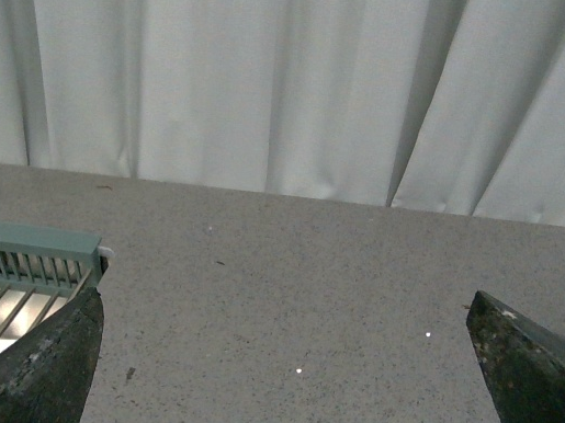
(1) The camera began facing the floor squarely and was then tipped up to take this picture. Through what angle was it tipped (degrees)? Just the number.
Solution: 58
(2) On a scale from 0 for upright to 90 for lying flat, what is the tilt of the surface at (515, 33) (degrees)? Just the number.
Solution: 2
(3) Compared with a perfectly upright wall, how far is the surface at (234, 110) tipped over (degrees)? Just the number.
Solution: 1
